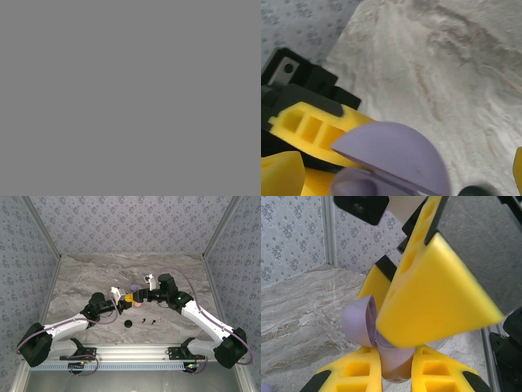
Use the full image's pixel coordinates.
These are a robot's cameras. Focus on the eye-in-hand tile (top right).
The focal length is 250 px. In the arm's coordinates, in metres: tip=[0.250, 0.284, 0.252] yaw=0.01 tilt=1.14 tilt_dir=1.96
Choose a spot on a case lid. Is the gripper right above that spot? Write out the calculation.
Case lid: at (392, 158)
Going straight down, the gripper lands at: (408, 160)
Gap right in the picture ≈ 0.011 m, after correcting for the viewing angle (in raw pixels, the point is left of the landing spot)
Gap up in the picture ≈ -0.004 m
Picture right, in the arm's axes = (cos(yaw), sin(yaw)) = (cos(0.01), sin(0.01)) = (1.000, 0.010)
Picture up, in the arm's axes = (-sin(yaw), cos(yaw)) = (-0.010, 1.000)
Move = gap right × picture right + gap up × picture up = 0.011 × (1.000, 0.010) + (-0.004) × (-0.010, 1.000) = (0.011, -0.004) m
Target = tip + move = (0.250, 0.284) + (0.011, -0.004) = (0.261, 0.280) m
Length of the move = √(0.011² + (-0.004)²) = 0.012 m
Lined up (within 0.02 m)? 0.012 < 0.02, so yes
